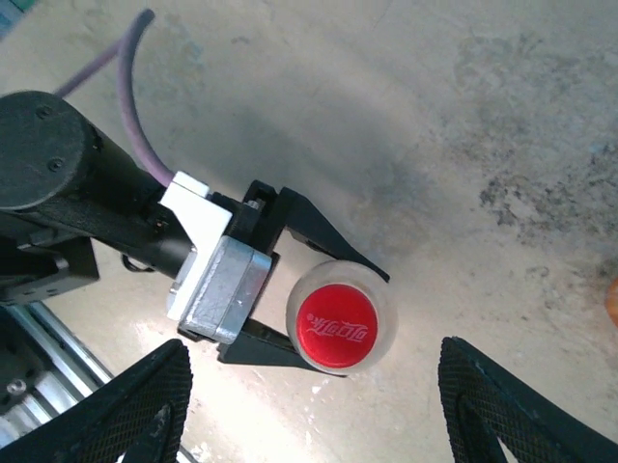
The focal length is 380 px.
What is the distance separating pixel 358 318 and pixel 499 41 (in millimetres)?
413

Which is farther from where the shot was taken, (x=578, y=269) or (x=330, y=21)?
(x=330, y=21)

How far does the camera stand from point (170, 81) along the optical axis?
0.443m

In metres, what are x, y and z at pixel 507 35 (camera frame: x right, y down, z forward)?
(0.218, -0.213, 0.411)

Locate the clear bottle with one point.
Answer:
(381, 319)

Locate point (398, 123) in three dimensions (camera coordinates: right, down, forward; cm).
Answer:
(9.6, -11.3, 40.5)

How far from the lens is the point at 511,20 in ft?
1.358

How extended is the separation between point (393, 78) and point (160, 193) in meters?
0.298

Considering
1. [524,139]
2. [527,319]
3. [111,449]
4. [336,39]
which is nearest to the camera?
[111,449]

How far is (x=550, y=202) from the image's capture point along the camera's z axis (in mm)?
375

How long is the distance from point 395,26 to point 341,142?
0.152 meters

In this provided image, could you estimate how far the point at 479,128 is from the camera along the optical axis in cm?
39.6

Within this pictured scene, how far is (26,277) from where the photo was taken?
0.726ft

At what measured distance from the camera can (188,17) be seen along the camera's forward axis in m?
0.456

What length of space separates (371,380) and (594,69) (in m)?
0.397

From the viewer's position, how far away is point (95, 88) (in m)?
0.452

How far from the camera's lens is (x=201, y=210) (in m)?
0.163

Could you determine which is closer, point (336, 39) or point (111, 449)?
point (111, 449)
